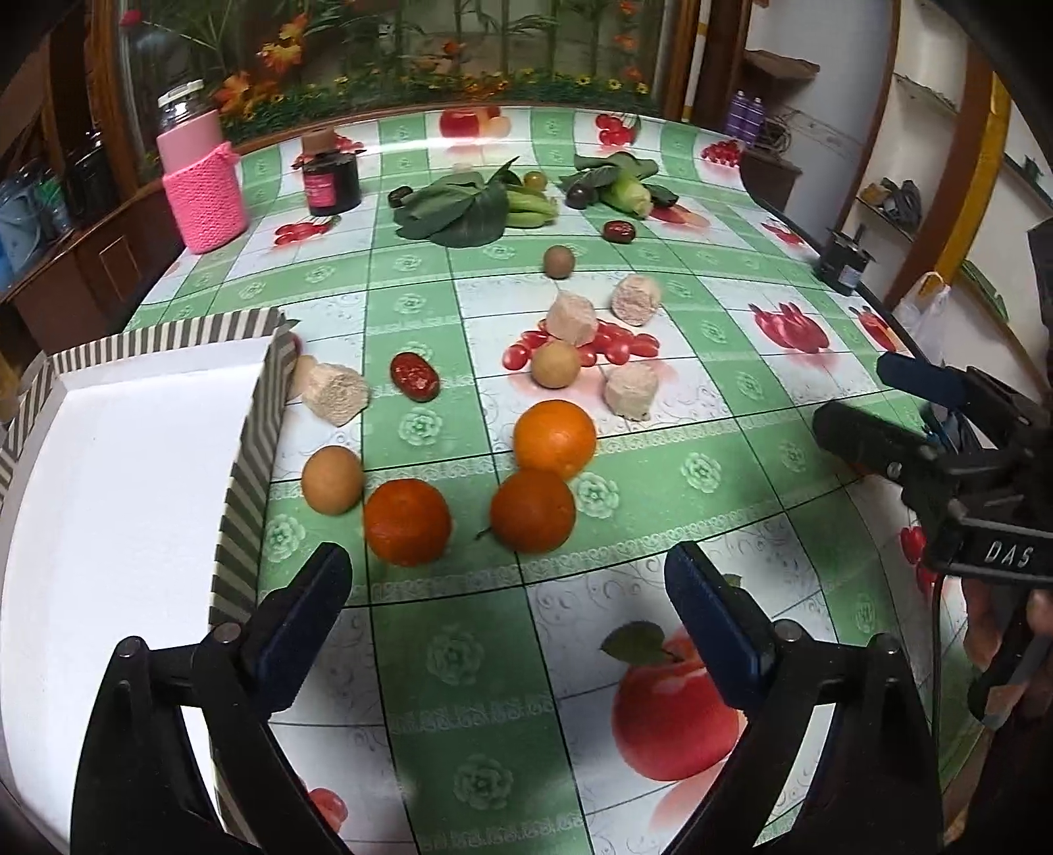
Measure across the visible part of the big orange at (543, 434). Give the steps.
Actual size ≈ 3.3 cm
Endpoints: (514, 427), (595, 448)
Size in pixels = √((595 − 514)² + (448 − 427)²) = 84 px
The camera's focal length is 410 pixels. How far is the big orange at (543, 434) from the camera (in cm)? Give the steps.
Distance = focal length × actual size / size in pixels = 410 × 3.3 / 84 = 16.1 cm
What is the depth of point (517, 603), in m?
0.140
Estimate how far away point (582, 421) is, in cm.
15.7
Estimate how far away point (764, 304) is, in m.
0.280
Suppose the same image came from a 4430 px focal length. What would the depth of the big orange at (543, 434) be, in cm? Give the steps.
Distance = focal length × actual size / size in pixels = 4430 × 3.3 / 84 = 174.0 cm
